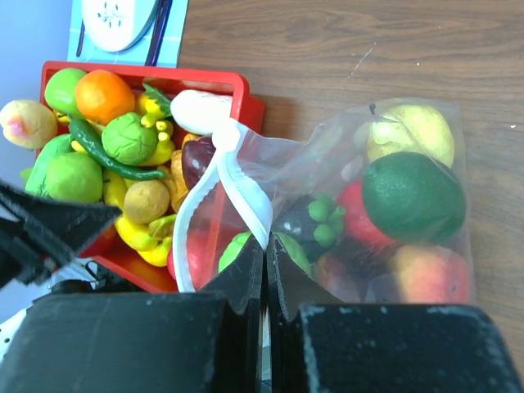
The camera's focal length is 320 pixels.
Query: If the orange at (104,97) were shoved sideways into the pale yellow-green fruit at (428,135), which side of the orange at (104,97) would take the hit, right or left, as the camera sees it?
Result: Right
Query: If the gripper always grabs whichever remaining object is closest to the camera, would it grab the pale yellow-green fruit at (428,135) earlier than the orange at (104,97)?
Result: Yes
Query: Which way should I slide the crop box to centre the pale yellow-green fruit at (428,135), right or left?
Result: Right
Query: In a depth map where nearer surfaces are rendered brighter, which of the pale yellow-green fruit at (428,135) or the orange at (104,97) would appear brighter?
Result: The pale yellow-green fruit
